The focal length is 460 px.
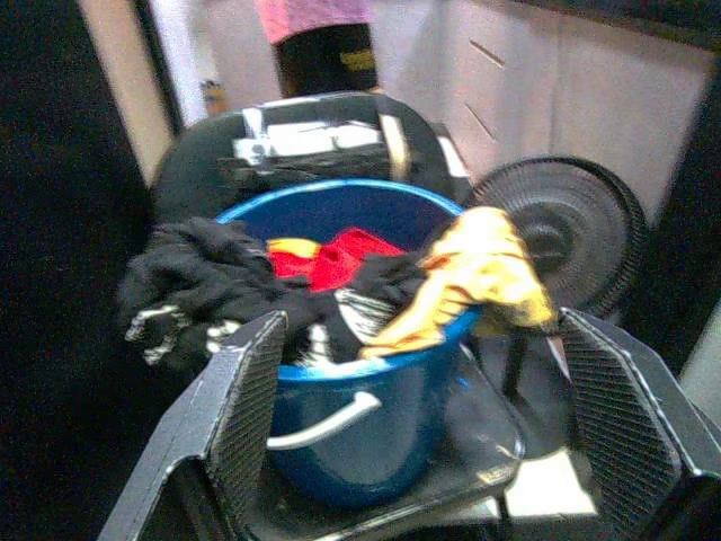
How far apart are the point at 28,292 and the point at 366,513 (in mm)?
413

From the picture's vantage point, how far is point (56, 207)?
438mm

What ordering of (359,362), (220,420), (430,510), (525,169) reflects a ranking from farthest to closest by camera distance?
(525,169)
(430,510)
(359,362)
(220,420)

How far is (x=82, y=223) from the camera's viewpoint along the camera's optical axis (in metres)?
0.47

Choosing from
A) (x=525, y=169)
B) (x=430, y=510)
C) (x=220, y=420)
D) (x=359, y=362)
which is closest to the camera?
(x=220, y=420)

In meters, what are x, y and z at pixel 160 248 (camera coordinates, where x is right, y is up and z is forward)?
(-0.160, 0.017, 0.355)

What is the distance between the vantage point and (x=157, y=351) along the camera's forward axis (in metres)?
0.34

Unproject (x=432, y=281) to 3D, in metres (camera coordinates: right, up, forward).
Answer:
(0.053, -0.009, 0.372)

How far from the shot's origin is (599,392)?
90 millimetres

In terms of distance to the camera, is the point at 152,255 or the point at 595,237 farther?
the point at 595,237

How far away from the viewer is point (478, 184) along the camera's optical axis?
78.4 centimetres

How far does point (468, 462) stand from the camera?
56.4cm

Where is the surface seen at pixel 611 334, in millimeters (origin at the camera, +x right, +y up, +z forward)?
(49, -13, 92)

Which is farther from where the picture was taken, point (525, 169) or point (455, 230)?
point (525, 169)

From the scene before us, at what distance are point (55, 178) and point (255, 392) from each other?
1.506ft

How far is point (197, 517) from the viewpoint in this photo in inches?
2.76

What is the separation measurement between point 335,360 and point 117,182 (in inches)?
14.22

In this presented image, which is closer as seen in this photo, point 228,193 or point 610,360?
point 610,360

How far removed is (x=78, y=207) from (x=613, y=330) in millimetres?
515

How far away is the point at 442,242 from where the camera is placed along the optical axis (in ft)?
1.35

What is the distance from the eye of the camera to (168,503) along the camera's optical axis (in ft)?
0.21

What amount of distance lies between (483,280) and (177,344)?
0.23 meters

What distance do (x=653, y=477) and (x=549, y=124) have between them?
1.17m
